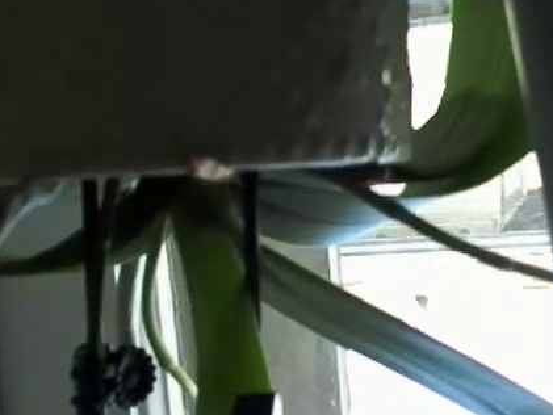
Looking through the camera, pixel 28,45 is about 15.9 centimeters away.
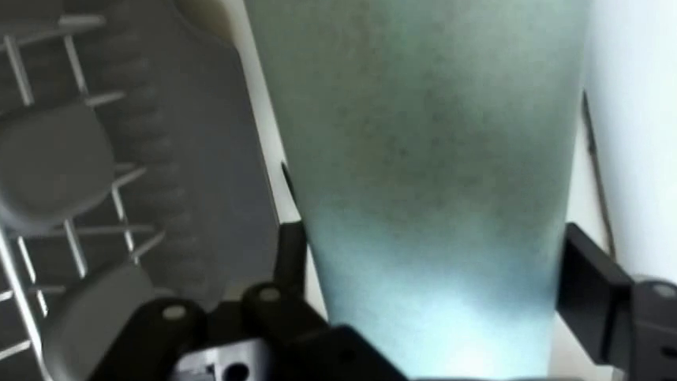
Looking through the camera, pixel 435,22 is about 10.9 centimeters away.
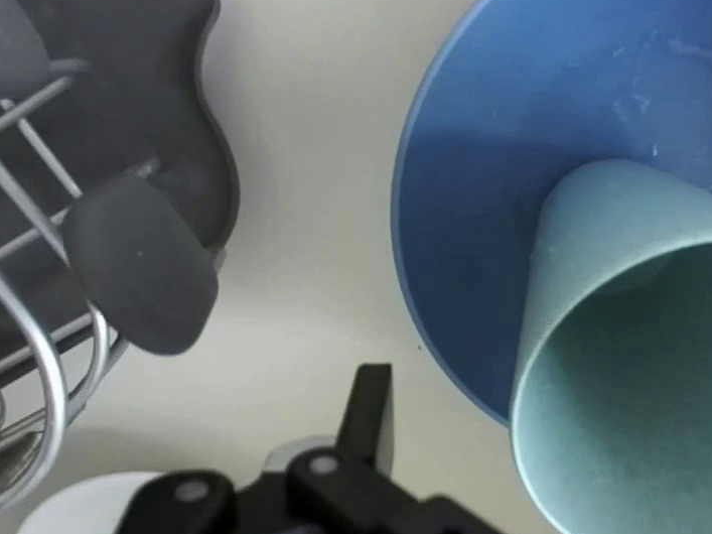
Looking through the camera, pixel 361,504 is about 10.3 centimeters away.
